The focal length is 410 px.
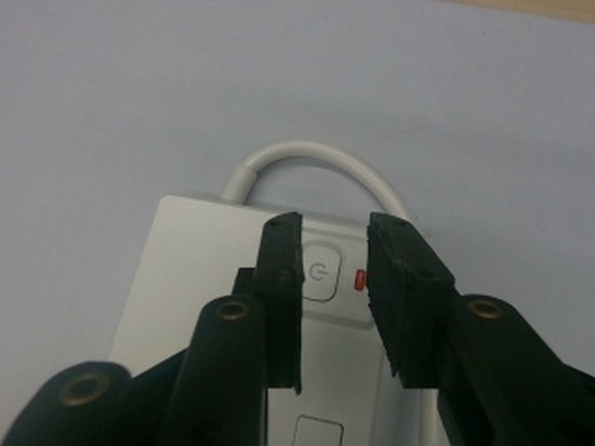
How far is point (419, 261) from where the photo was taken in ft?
0.259

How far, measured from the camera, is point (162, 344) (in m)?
0.128

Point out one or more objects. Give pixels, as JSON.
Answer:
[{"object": "small red indicator light", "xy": [359, 279]}]

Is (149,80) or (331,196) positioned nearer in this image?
(331,196)

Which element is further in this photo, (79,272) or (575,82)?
(575,82)

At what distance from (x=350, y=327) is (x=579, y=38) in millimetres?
180

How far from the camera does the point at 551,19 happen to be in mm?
193

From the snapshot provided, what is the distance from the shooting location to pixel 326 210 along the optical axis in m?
0.167

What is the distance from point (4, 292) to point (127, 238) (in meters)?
0.052

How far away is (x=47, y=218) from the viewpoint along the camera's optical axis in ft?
0.556

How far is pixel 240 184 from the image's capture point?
16.2 cm

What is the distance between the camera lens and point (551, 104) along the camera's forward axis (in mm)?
180

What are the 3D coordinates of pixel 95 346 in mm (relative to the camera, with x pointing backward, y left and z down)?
(-153, 76, 47)

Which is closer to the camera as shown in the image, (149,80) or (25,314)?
(25,314)

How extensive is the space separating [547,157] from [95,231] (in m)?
0.194

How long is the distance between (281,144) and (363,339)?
8.4 cm

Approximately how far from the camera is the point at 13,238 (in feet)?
0.549

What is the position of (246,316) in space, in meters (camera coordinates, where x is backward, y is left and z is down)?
(-0.068, 0.009, 0.016)
